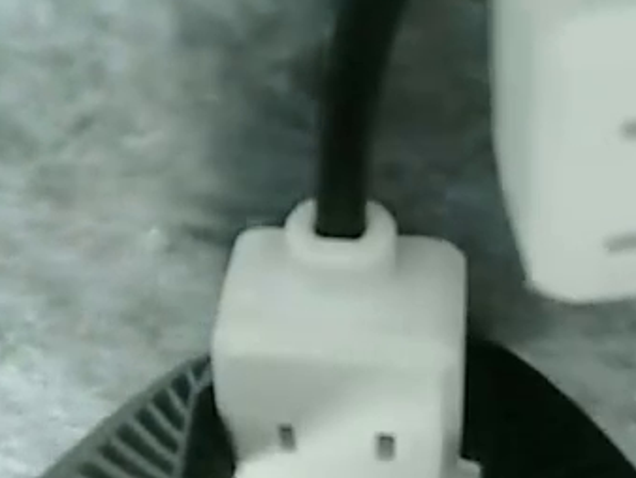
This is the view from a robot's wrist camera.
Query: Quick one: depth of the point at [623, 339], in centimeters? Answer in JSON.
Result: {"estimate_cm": 11.9}
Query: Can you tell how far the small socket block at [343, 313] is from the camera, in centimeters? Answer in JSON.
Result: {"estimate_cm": 9.6}
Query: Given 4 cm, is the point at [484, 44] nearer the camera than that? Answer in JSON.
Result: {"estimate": false}
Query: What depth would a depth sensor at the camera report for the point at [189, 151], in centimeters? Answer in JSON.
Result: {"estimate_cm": 10.2}
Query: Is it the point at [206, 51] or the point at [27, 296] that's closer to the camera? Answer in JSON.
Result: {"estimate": "point at [206, 51]"}
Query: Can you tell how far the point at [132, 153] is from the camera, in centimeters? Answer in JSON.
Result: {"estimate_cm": 10.4}
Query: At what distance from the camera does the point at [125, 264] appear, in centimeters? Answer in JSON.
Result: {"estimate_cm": 12.1}
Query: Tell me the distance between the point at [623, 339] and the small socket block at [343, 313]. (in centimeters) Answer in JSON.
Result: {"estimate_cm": 4.6}
